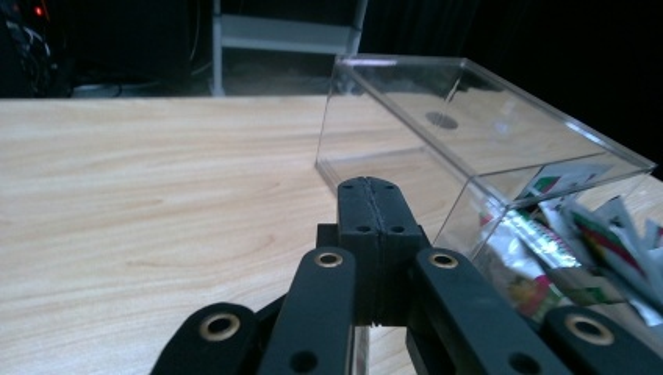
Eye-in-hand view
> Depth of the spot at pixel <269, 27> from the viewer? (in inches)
64.3 in.
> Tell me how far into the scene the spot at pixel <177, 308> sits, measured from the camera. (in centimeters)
20.6 cm.
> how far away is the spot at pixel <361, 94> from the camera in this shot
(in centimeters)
25.3 cm.
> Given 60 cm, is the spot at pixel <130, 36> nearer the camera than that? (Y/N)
N.
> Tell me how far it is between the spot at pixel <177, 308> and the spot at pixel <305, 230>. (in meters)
0.108 m.
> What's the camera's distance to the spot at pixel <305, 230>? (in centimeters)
27.5 cm.
